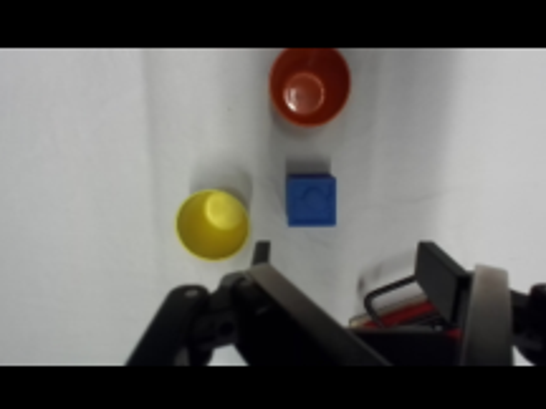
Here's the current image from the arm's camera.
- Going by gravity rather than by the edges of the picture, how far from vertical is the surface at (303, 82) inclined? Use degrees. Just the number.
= 85
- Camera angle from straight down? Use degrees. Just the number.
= 11
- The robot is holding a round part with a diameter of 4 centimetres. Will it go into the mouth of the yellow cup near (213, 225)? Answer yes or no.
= yes
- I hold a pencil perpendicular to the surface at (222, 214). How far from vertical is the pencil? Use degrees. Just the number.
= 3
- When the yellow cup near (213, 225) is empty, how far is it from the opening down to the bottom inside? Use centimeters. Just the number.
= 7
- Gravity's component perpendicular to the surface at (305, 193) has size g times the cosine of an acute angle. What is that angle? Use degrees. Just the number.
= 2
